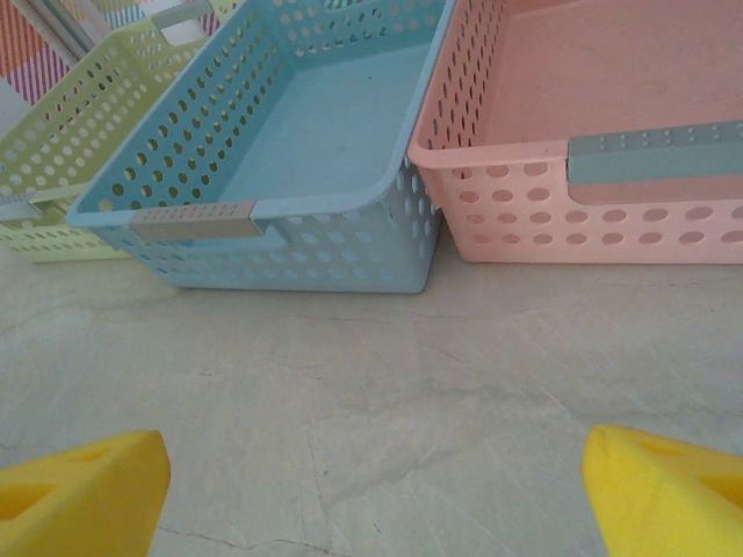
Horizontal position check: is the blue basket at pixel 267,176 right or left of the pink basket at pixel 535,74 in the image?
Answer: Left.
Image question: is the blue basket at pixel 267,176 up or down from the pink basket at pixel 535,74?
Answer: Down.
